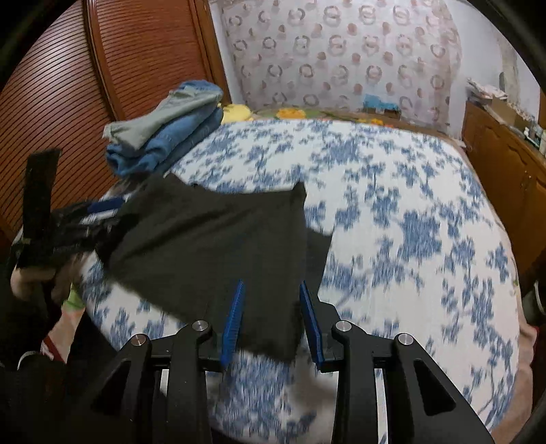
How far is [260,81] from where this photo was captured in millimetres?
1744

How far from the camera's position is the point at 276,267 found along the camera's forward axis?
6.81 inches

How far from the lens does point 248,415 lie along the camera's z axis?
0.342 feet

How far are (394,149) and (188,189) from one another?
31.5 cm

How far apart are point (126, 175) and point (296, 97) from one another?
1.979 meters

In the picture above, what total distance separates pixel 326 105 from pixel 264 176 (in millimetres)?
1925

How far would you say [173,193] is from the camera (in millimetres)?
234

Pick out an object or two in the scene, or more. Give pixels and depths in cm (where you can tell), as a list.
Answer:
- yellow plush [235,111]: 106.8 cm
- slatted wooden wardrobe [68,85]
- pants [212,239]: 19.7 cm

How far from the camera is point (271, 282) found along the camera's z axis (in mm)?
165

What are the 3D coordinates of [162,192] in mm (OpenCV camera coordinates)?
(-127, -54, 229)

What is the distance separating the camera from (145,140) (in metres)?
0.297

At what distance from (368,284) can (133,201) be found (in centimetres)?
25.8

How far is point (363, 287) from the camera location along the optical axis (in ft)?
0.502

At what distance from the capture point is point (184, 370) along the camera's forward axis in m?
0.054

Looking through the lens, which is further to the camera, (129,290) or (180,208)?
(180,208)

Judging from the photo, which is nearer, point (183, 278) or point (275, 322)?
point (275, 322)

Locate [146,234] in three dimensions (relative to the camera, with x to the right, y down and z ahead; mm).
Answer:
(-132, -3, 204)

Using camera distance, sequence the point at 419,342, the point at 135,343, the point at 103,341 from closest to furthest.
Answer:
1. the point at 135,343
2. the point at 419,342
3. the point at 103,341
